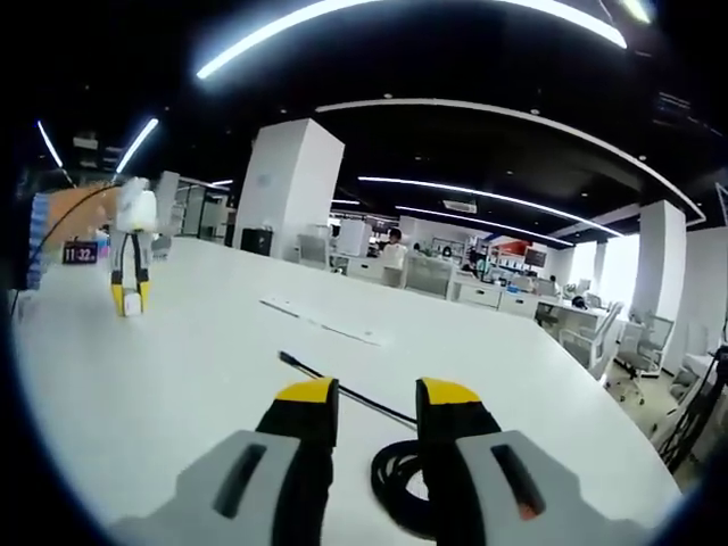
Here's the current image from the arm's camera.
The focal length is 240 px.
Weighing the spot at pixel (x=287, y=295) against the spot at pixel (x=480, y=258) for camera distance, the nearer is the spot at pixel (x=287, y=295).
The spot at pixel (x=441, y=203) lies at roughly 4.82 m from the camera.
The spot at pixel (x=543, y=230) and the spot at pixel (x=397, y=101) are 4.55 m apart.
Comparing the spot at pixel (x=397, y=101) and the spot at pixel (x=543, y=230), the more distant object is the spot at pixel (x=543, y=230).
